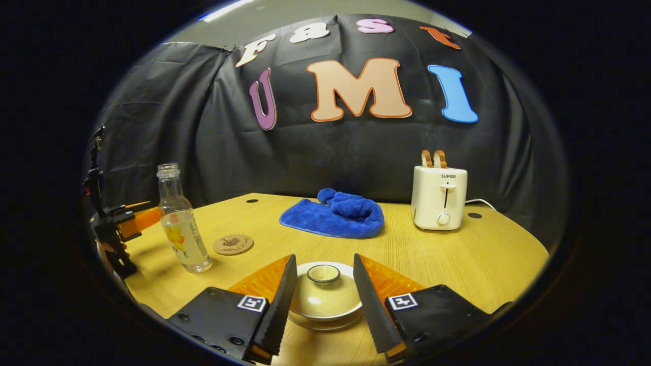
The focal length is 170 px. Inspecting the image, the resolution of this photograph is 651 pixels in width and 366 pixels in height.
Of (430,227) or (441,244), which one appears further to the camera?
(430,227)

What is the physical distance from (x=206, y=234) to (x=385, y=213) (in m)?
0.59

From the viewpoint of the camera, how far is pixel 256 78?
2.024 feet

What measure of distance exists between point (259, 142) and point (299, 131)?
22.3 cm

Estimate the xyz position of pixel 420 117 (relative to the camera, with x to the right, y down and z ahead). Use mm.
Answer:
(368, -306, 506)

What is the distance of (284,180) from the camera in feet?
2.52

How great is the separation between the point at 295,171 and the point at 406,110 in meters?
0.57

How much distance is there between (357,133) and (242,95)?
25.98 inches

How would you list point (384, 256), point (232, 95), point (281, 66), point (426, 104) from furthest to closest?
point (232, 95)
point (281, 66)
point (426, 104)
point (384, 256)

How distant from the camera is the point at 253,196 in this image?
803 millimetres

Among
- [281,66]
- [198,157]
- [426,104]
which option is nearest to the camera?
[426,104]

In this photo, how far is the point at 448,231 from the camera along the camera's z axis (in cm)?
34.6

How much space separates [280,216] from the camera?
0.51 m

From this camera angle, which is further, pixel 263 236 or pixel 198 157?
pixel 198 157

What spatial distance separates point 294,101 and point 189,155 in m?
0.77

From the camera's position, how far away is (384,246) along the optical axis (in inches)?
12.86

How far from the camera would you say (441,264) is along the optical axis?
22.0 centimetres

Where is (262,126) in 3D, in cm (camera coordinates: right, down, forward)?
(-30.0, -32.1, 68.2)

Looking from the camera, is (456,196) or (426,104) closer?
(456,196)

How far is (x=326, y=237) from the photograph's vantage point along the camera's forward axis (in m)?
0.39

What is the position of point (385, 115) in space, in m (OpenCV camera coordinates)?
(0.232, -0.319, 0.553)

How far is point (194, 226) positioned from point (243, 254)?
133mm

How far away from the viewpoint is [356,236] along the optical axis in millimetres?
378
